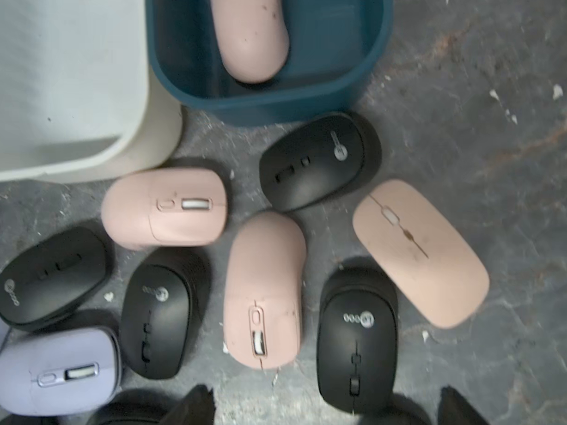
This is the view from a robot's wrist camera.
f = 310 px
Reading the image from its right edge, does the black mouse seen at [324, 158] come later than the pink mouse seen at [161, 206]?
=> no
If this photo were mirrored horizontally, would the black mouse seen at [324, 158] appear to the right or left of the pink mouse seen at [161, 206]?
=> left
